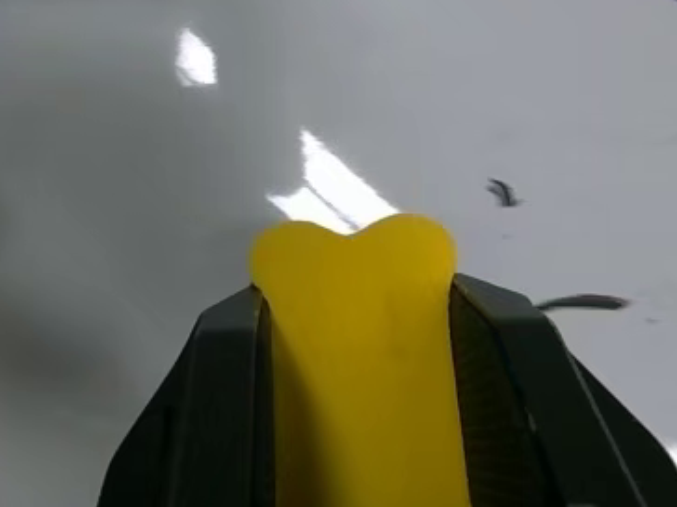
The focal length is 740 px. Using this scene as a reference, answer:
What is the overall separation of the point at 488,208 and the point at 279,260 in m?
0.051

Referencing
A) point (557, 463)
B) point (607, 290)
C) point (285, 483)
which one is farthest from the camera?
point (607, 290)

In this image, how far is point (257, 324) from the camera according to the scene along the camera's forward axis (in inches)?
3.47

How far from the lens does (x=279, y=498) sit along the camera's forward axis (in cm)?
9.0

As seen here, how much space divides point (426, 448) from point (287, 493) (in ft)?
0.059

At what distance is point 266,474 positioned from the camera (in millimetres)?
70

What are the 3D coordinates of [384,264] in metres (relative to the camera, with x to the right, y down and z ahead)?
(0.006, 0.001, 0.100)

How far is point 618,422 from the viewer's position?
7.4 centimetres

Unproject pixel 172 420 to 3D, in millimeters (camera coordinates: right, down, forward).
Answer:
(-17, 17, 72)

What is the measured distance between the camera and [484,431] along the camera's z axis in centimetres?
8.2

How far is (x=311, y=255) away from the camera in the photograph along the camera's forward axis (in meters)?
0.100

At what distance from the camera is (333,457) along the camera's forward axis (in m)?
0.089

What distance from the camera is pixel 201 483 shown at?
6.3 cm

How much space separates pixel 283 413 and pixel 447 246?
3.3 cm

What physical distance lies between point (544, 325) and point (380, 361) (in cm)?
2.1

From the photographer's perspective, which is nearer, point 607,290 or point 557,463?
point 557,463

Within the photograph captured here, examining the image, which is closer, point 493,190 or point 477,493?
point 477,493
